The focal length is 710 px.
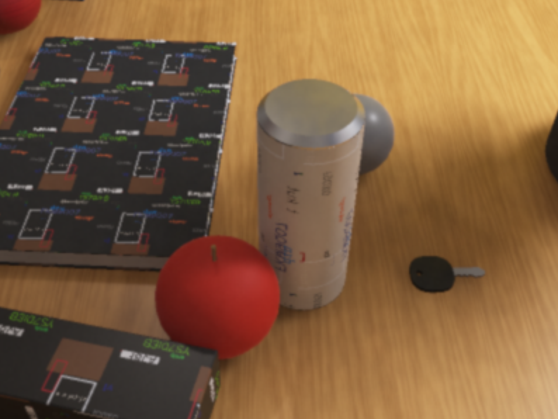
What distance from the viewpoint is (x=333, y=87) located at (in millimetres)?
355

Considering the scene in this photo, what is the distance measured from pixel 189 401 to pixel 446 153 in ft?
0.922

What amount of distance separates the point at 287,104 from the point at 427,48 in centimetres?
31.8

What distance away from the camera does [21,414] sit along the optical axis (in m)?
0.355

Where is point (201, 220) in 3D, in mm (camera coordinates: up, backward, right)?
(-7, -454, -49)

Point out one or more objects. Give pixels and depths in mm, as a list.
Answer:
- key (437, 273): 441 mm
- box (37, 373): 352 mm
- book (101, 158): 494 mm

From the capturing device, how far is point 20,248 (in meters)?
0.436

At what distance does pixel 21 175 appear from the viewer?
18.96 inches

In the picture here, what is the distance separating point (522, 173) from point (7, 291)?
35.7 centimetres

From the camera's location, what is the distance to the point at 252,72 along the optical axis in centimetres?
59.4

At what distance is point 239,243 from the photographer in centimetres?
38.3

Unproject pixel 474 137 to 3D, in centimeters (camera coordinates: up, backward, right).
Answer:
(5.5, -53.9, 14.8)

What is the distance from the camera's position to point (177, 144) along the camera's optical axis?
506mm

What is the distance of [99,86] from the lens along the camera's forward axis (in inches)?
21.76
